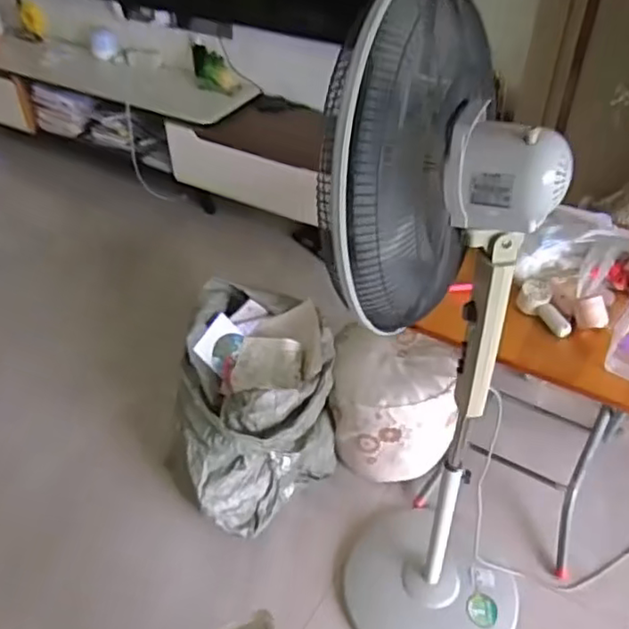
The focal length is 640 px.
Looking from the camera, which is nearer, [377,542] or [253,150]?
[377,542]

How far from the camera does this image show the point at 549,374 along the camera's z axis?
1.170 meters

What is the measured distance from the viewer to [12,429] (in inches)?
96.90

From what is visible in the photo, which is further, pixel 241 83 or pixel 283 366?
pixel 241 83

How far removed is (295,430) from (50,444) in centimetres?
67.2

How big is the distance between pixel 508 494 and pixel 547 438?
17.6cm

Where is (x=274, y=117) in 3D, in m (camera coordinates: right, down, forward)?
(-0.169, -0.839, 2.719)

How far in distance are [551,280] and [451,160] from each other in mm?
701

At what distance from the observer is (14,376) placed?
246.5cm

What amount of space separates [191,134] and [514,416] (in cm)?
175.8

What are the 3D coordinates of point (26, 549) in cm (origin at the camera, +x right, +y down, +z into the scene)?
(-72.1, 58.7, 160.0)

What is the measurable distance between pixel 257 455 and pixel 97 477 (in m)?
0.483

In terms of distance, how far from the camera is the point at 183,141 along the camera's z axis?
106.34 inches

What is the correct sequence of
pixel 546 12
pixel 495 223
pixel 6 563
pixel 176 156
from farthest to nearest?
pixel 176 156
pixel 546 12
pixel 6 563
pixel 495 223

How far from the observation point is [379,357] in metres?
1.625

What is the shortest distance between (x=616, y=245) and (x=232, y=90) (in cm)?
174.9

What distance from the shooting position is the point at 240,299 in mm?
1804

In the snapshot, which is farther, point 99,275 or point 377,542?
point 99,275

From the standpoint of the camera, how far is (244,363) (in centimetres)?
174.4

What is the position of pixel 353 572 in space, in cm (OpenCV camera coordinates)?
(9.4, 62.8, 155.8)

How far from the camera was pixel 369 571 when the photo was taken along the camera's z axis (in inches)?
61.12

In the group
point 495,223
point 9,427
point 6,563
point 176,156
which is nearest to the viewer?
point 495,223

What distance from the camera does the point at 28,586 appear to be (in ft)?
5.154
